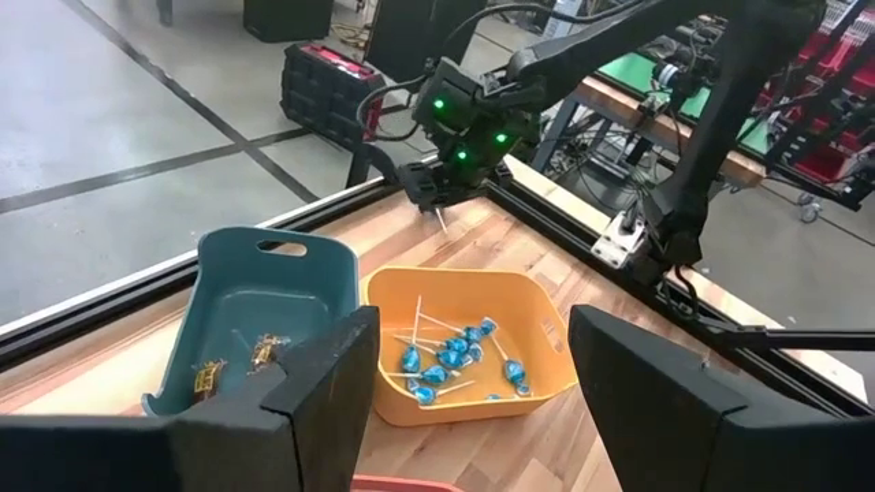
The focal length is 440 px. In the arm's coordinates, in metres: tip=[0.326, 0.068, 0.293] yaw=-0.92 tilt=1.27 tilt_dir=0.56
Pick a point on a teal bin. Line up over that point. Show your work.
Teal bin: at (224, 295)
Where the gripper would land: below the picture
Error right in the picture ≈ -0.153 m
Error up in the picture ≈ 0.247 m
Picture right, in the arm's axes = (cos(yaw), sin(yaw)) = (cos(-0.92), sin(-0.92)) = (0.606, -0.796)
Picture up, in the arm's axes = (-sin(yaw), cos(yaw)) = (0.796, 0.606)
Move = error right × picture right + error up × picture up = -0.153 × (0.606, -0.796) + 0.247 × (0.796, 0.606) = (0.104, 0.271) m
New position = tip + move = (0.326, 0.068) + (0.104, 0.271) = (0.430, 0.339) m
Length of the move = √(0.104² + 0.271²) = 0.290 m
Lined up before the move (within 0.02 m)? 0.290 ≥ 0.02, so no
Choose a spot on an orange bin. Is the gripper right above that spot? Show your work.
Orange bin: at (548, 335)
Where the gripper would land: below the picture
Error right in the picture ≈ 0.180 m
Error up in the picture ≈ 0.241 m
Picture right, in the arm's axes = (cos(yaw), sin(yaw)) = (cos(-0.92), sin(-0.92)) = (0.606, -0.796)
Picture up, in the arm's axes = (-sin(yaw), cos(yaw)) = (0.796, 0.606)
Move = error right × picture right + error up × picture up = 0.180 × (0.606, -0.796) + 0.241 × (0.796, 0.606) = (0.301, 0.003) m
New position = tip + move = (0.326, 0.068) + (0.301, 0.003) = (0.627, 0.071) m
Length of the move = √(0.301² + 0.003²) = 0.301 m
Lined up (within 0.02 m)? 0.301 ≥ 0.02, so no
